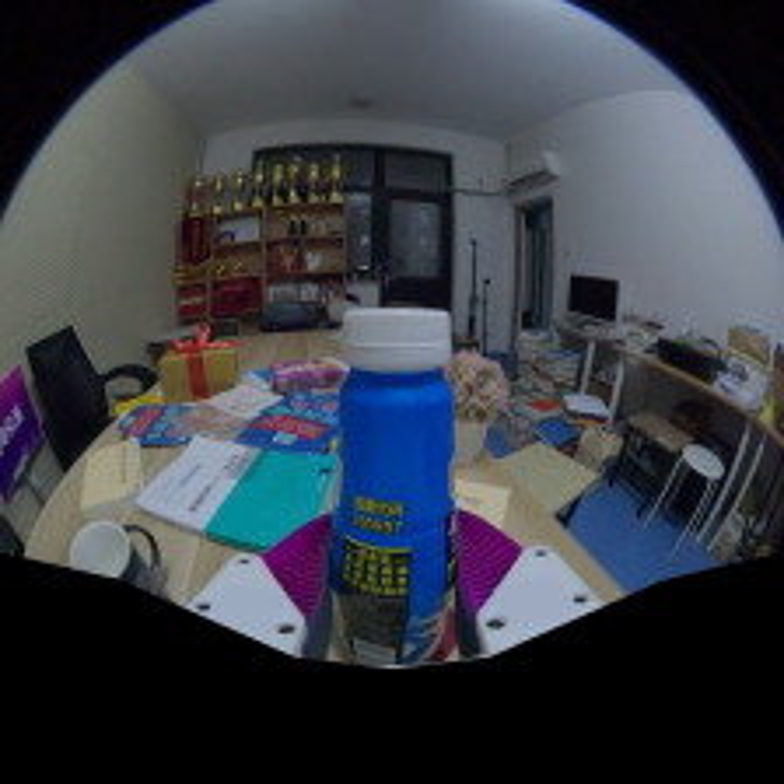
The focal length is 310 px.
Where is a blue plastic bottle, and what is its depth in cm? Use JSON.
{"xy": [393, 519], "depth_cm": 9.3}
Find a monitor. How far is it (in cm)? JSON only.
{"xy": [593, 299], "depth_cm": 209.4}
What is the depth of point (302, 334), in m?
1.515
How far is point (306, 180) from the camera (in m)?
2.500
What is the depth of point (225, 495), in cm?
33.1
